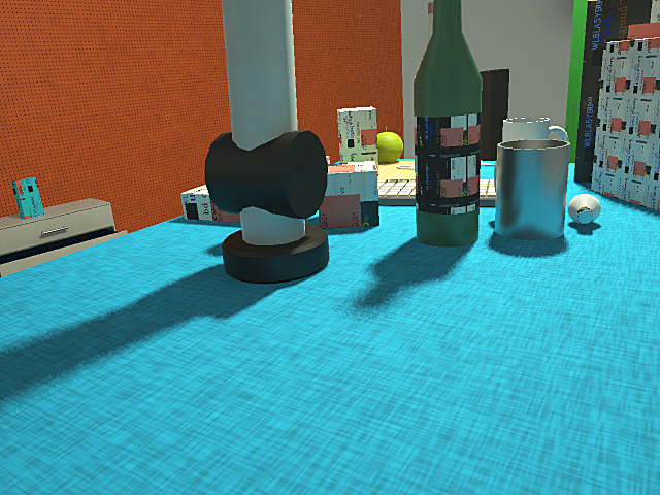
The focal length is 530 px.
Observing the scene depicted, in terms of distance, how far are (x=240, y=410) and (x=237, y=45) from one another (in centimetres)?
34.5

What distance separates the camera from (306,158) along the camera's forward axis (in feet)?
1.79

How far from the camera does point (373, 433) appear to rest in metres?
0.31

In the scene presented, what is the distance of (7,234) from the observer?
2.30 meters

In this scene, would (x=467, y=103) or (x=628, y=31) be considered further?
(x=628, y=31)

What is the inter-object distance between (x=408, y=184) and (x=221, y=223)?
319 mm

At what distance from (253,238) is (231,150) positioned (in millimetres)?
95

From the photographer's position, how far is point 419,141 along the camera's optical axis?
0.61m

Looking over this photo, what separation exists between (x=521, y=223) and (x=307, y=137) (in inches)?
10.76

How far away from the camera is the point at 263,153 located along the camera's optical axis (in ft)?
1.72

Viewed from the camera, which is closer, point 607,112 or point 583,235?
point 583,235

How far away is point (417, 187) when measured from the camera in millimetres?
630

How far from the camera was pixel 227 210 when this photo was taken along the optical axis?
0.58 metres

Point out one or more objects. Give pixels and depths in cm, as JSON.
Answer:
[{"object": "box", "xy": [358, 135], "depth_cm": 102.7}, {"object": "bulb", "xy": [584, 208], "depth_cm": 64.0}, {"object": "mug", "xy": [531, 189], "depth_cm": 60.6}]

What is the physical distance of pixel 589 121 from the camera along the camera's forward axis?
0.86m

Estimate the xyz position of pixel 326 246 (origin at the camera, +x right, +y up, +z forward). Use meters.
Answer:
(-0.004, 0.001, 0.581)

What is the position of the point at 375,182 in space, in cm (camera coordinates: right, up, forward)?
(6.1, 8.7, 70.8)

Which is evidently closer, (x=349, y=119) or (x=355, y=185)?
(x=355, y=185)
